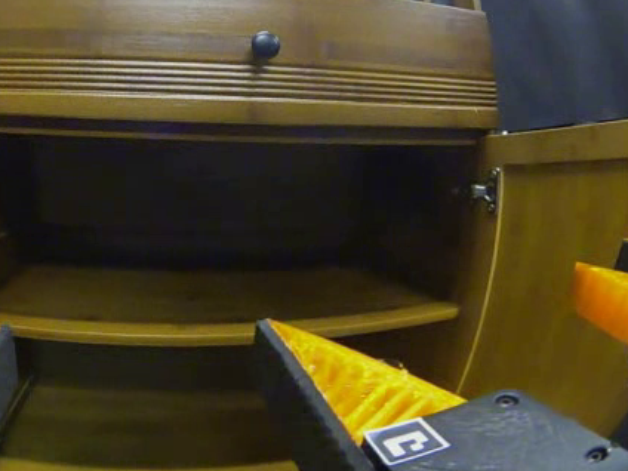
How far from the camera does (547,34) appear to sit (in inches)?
35.89

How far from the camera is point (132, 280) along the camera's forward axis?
559 millimetres

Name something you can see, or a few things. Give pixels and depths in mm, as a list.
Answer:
- inner shelf [209, 301]: 509 mm
- wooden shoe cabinet [222, 58]: 357 mm

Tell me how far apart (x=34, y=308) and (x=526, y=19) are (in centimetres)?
113.7

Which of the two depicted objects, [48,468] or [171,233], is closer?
[48,468]

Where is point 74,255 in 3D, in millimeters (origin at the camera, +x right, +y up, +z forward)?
(-343, -45, 634)

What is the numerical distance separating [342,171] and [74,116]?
526 millimetres

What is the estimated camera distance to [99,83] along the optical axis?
32.2 centimetres

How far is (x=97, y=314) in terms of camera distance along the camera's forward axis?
41.6cm

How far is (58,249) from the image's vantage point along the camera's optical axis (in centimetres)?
62.2

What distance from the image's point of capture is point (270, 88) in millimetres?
376

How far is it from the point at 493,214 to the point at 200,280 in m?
0.358

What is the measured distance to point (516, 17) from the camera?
95.7 centimetres

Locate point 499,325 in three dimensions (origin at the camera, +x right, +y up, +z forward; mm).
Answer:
(196, -111, 457)

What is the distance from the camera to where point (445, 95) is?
441 mm

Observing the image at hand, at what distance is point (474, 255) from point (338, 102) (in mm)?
239

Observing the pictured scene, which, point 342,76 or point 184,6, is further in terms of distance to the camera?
point 342,76

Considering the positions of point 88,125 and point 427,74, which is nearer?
point 88,125
